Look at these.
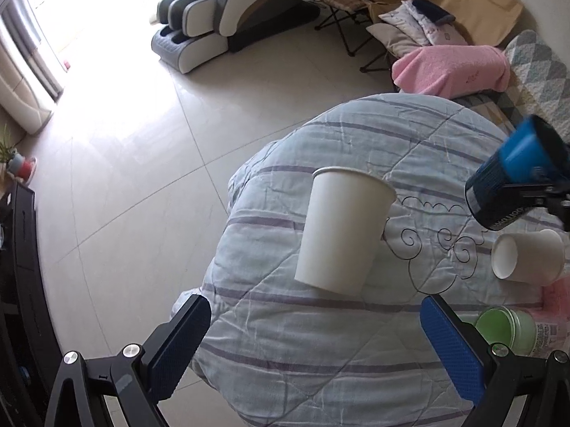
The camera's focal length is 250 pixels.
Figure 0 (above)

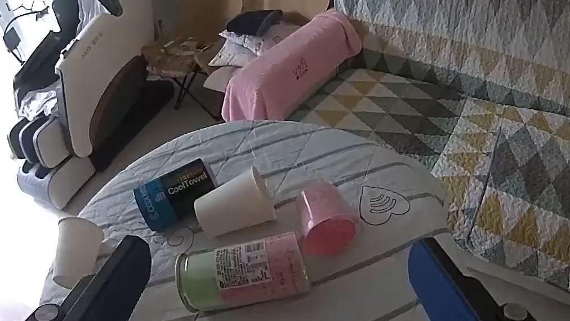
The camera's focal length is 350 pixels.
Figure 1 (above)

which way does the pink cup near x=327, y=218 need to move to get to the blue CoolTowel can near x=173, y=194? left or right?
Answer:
left
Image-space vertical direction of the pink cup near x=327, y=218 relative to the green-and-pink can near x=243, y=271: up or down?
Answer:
up
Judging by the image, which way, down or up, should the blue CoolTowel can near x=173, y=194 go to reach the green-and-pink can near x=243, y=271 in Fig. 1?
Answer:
down
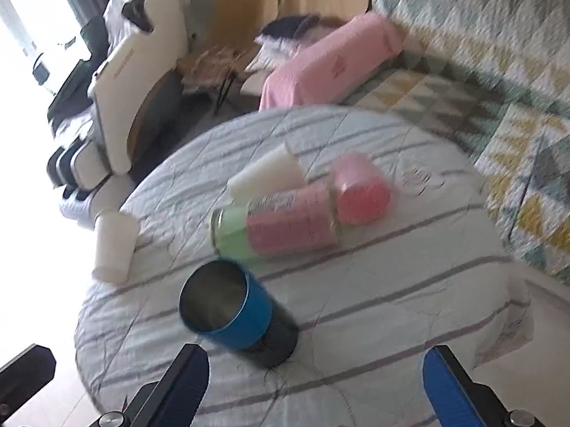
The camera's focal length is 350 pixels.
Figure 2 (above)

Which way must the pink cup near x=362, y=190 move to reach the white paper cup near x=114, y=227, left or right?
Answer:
left
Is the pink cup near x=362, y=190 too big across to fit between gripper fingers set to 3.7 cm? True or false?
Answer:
true
